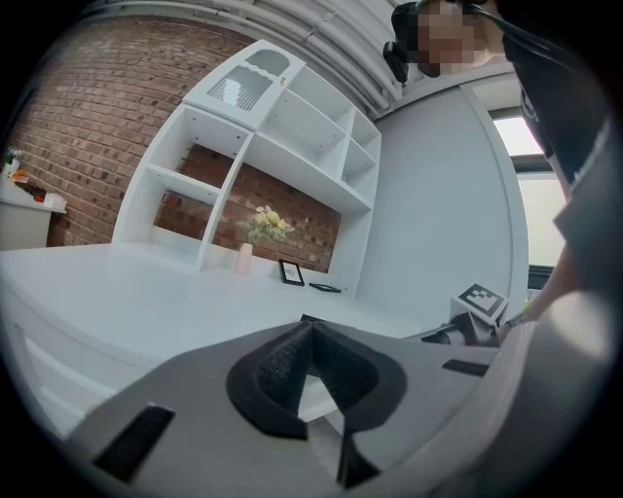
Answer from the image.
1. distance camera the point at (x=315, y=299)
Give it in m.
I'd estimate 0.496 m.
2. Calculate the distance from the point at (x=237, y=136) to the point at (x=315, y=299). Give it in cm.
Estimated: 64.8 cm.
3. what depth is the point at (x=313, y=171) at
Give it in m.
About 0.580 m from the camera.
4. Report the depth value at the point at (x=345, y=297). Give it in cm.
It's about 70.3 cm away.
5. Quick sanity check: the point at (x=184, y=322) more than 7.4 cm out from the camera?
yep
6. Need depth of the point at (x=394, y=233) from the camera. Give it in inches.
37.0 in from the camera.
